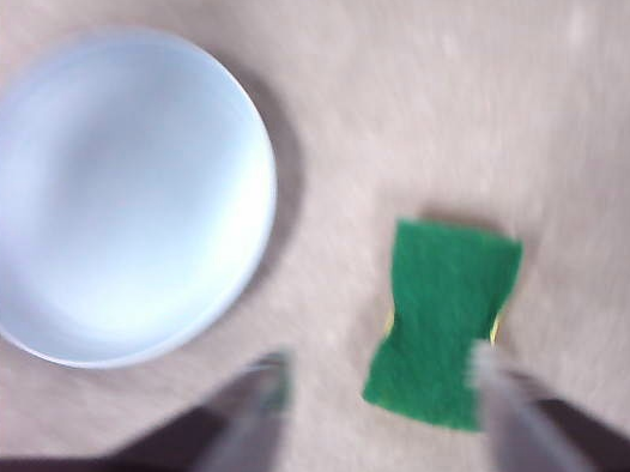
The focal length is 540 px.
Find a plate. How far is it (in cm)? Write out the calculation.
Position in the image: (137, 176)
Edge pixels: (134, 30), (134, 362)
Apparent span = 362 - 30 = 332 px
Real span ≈ 20.2 cm
Depth = focal length * real span / apparent span = 540 * 20.2 / 332 = 32.9 cm
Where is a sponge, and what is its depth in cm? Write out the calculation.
Position in the image: (453, 273)
Edge pixels: (423, 419), (462, 228)
Apparent span = sqrt((462 - 423)^2 + (419 - 228)^2) = 195 px
Real span ≈ 10.0 cm
Depth = focal length * real span / apparent span = 540 * 10.0 / 195 = 27.7 cm
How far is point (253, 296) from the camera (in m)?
0.327
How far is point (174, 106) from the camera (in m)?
0.345
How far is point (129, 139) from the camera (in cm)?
34.7
